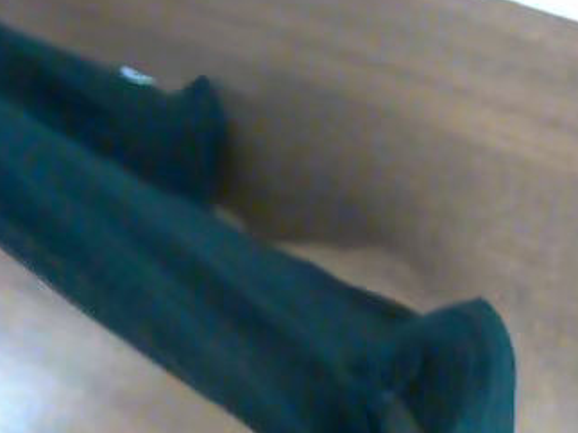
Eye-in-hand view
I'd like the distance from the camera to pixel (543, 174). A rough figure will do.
The camera is 47 centimeters from pixel (543, 174).
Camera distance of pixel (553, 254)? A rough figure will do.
Somewhere near 45 centimeters.
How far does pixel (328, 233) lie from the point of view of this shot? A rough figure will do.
Around 50 centimeters.
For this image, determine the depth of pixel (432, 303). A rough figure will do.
Looks like 46 centimeters.
